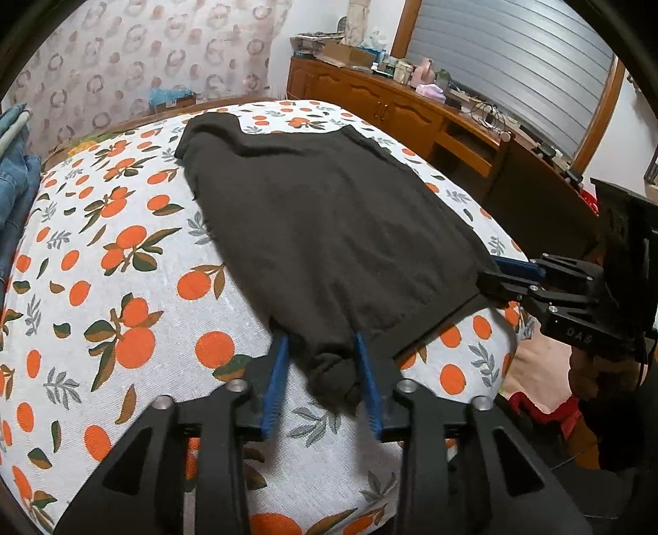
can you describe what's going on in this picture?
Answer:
A dark garment is laid out on a bed with a white cover printed with oranges and leaves, and black gripper jaws with blue inner pads are reaching toward it. Another gripper device comes in from the right, near a person's hand. Behind the bed there's a wooden cabinet with a cluttered top, a window with closed blinds and a patterned curtain.
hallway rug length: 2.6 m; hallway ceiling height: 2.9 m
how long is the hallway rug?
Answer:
The hallway rug is 2.6 m long.
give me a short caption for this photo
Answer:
Grippers reaching for a dark garment on an orange-print bed.
What's the length of the vector from the point at (381, 116) to the bed near (123, 288), in cm?
Answer:
150.0
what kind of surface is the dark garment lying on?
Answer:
It's on a bed with a white cover patterned with oranges and green leaves.
